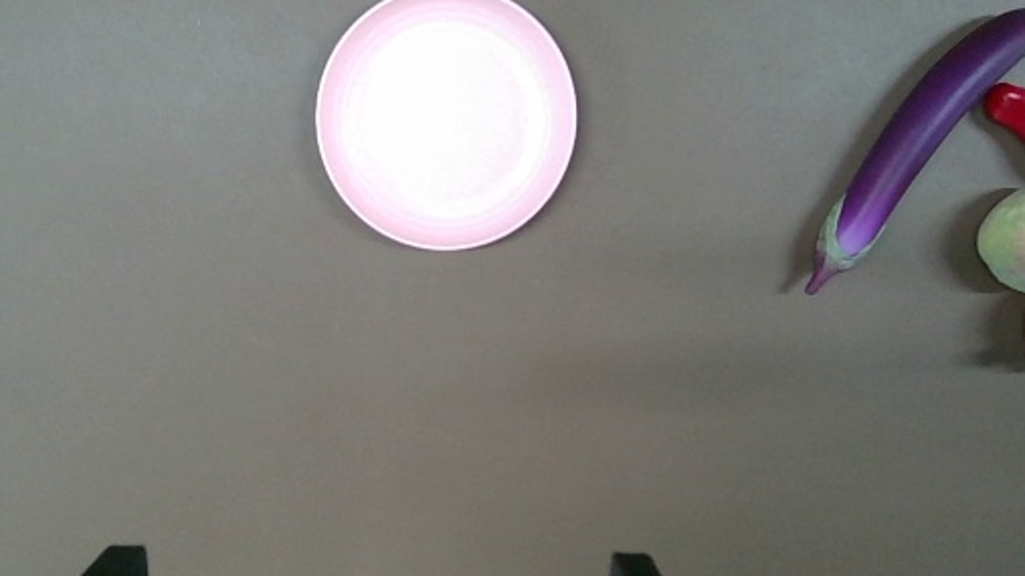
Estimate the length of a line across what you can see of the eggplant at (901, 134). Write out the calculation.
Actual span ~ 3.7 cm
Edge pixels: (887, 123), (928, 156)
Apparent span = sqrt((928 - 887)**2 + (156 - 123)**2) = 53 px
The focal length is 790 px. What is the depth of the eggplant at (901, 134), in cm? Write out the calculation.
Distance = focal length * actual span / apparent span = 790 * 3.7 / 53 = 55.2 cm
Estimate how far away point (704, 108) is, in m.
0.609
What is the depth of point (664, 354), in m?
0.649
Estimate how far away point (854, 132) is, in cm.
60.8
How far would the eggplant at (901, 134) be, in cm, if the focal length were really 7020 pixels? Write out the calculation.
Distance = focal length * actual span / apparent span = 7020 * 3.7 / 53 = 490.1 cm
